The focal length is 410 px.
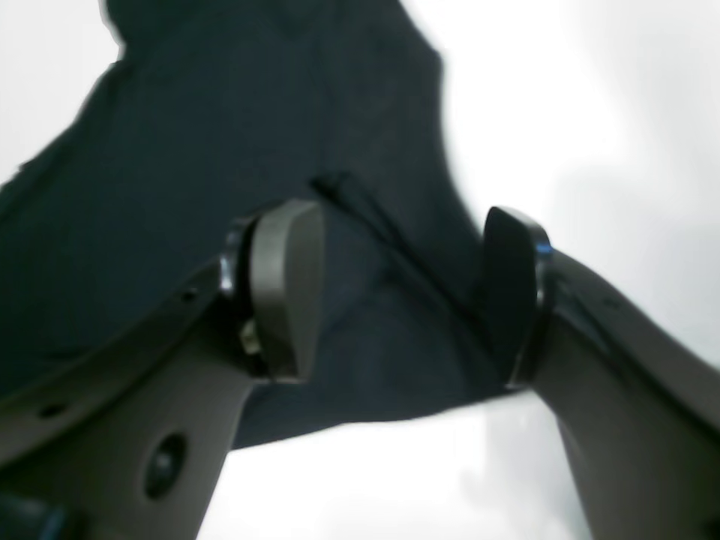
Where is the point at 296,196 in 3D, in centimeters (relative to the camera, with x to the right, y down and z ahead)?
(-4.1, -4.8, 27.6)

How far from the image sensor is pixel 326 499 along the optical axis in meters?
0.25

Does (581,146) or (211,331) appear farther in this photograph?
(581,146)

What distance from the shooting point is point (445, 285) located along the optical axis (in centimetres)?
21.4

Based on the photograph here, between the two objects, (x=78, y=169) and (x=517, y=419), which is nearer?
(x=517, y=419)

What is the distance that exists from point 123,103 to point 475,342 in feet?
1.26

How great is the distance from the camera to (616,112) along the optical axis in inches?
6.89

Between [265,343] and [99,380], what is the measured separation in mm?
33

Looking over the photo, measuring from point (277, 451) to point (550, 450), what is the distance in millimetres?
169

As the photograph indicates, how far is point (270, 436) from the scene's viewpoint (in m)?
0.27

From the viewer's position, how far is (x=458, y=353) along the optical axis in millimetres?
208

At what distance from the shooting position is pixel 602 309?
0.07 m

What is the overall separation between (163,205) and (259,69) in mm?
136

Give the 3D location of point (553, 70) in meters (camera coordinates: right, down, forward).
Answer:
(0.094, -0.097, 0.191)

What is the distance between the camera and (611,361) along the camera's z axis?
62 millimetres

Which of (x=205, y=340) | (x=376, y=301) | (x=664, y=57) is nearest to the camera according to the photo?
(x=205, y=340)

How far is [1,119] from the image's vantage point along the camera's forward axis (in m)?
0.54

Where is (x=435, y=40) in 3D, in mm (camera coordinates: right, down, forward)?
(42, -128, 226)

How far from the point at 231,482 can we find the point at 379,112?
262 millimetres

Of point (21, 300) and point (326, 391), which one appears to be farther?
point (21, 300)

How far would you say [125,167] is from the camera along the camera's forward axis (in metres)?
0.39

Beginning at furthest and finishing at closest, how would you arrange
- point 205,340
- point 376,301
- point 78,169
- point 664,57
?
1. point 78,169
2. point 376,301
3. point 664,57
4. point 205,340

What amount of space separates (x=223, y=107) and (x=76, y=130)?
21.6 cm
